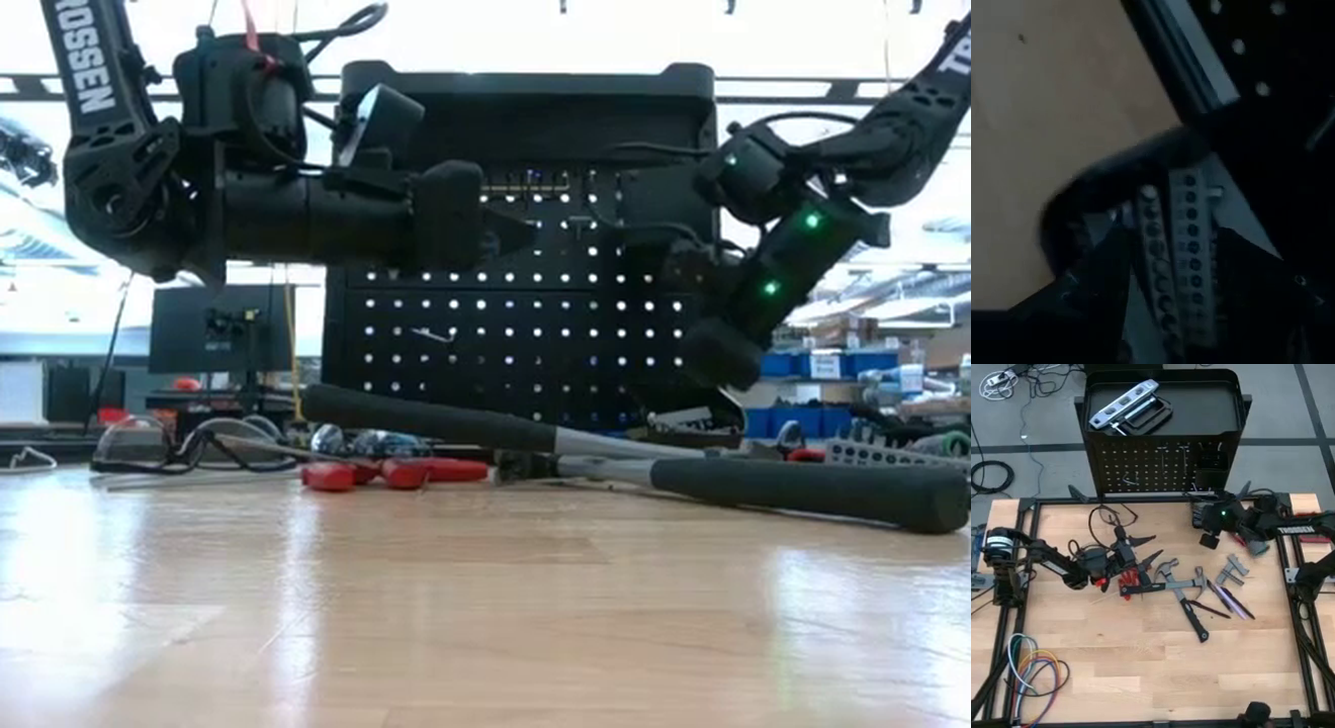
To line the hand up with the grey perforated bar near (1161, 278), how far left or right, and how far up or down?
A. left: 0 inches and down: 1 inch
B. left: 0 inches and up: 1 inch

A.

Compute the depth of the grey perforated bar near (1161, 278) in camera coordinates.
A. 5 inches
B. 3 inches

A.

